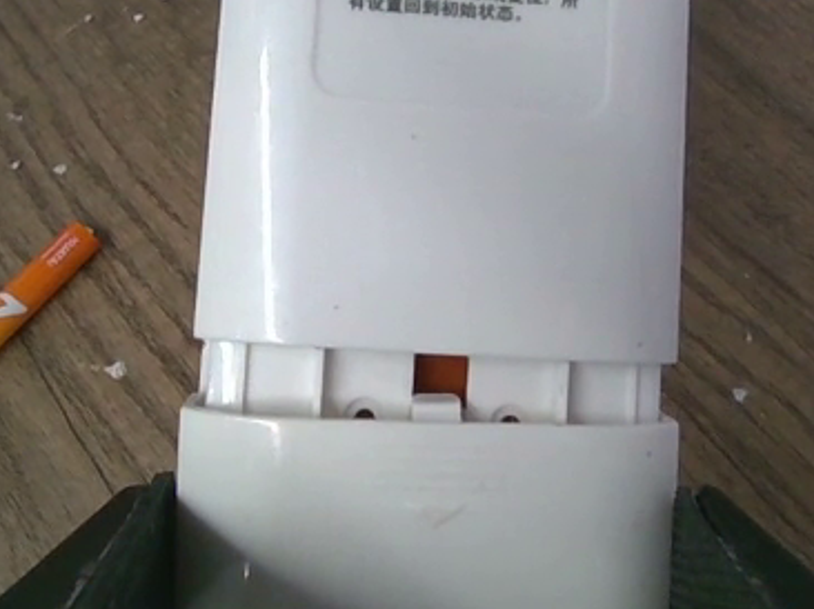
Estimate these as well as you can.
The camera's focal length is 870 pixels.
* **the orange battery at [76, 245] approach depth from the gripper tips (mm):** 140
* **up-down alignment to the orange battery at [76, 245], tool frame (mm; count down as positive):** 33
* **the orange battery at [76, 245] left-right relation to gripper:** left
